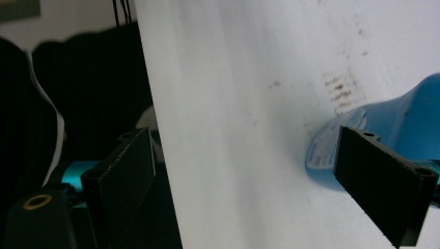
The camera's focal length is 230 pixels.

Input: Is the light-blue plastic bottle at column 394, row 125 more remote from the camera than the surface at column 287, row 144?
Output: No.
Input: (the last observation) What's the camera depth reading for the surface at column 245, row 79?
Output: 0.298 m.
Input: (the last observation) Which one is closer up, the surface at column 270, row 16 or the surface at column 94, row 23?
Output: The surface at column 270, row 16.
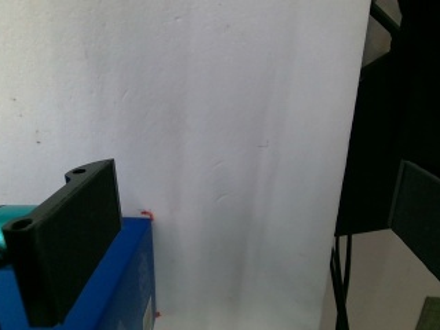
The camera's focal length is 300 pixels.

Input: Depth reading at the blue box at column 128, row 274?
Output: 0.182 m.
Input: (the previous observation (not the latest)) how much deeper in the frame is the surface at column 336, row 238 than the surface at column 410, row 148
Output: 0.139 m.
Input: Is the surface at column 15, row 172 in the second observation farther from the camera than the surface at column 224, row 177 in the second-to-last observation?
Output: No.
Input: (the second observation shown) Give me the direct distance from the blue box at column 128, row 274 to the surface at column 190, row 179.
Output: 0.076 m.
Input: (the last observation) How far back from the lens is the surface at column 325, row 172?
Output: 0.218 m.
